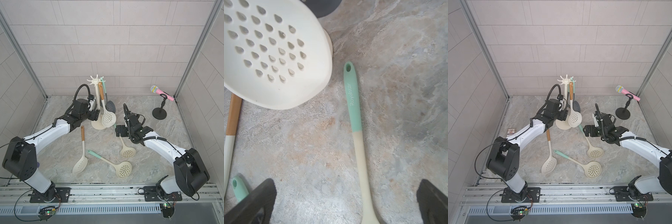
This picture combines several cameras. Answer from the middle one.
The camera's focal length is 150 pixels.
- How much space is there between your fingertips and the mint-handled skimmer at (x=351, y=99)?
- I'd put it at 14 cm.
